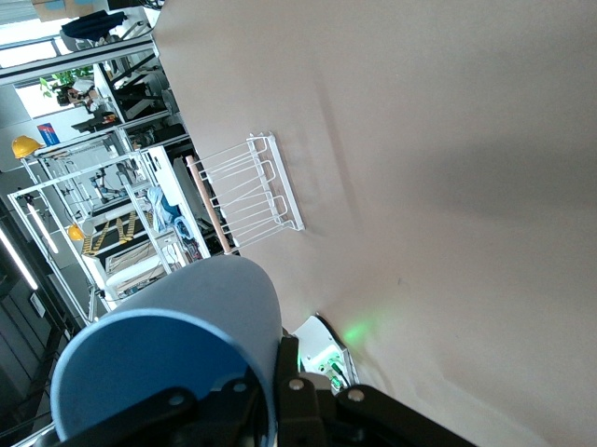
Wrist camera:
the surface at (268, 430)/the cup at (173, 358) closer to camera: The surface at (268, 430)
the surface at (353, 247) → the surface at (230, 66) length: 19.9 inches
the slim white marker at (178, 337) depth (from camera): Not in frame
